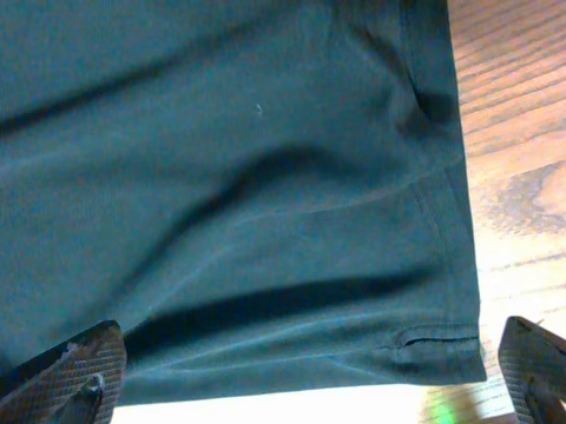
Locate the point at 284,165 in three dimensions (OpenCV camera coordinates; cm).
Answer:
(0.1, -2.5, 20.7)

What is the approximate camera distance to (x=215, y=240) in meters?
0.227

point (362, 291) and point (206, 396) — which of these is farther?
point (206, 396)

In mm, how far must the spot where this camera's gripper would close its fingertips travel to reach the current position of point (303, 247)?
129

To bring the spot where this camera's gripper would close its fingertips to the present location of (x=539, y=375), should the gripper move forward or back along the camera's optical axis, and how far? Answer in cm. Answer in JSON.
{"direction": "back", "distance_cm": 2.0}

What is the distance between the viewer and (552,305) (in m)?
0.216

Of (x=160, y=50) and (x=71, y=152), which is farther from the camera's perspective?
(x=71, y=152)

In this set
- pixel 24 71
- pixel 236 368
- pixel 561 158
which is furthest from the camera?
pixel 236 368

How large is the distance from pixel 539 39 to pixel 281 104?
0.127 m

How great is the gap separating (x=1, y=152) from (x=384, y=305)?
0.239 metres

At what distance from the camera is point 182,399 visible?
276 mm

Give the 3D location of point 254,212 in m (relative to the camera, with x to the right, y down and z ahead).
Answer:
(-0.016, 0.000, 0.218)

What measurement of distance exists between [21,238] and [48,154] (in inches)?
2.39

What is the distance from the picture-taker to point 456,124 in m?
0.188

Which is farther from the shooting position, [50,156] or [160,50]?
[50,156]

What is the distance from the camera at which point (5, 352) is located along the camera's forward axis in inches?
10.98

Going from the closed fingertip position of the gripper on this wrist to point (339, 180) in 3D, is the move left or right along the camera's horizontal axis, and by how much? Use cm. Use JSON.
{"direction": "right", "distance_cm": 2.4}

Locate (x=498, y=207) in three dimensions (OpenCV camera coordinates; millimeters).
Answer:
(117, -2, 200)

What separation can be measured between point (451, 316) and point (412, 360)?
0.038 meters

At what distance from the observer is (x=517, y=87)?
0.178 m

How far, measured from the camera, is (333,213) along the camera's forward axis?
21.3cm

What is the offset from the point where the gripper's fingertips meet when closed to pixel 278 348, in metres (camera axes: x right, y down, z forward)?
(-0.009, 0.052, 0.150)

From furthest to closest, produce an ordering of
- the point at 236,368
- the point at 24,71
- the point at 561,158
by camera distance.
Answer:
1. the point at 236,368
2. the point at 24,71
3. the point at 561,158

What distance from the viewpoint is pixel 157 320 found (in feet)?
0.828

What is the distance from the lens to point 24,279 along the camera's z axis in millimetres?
256

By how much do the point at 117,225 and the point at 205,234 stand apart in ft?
0.178

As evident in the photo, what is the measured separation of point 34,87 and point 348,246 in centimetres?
19.1
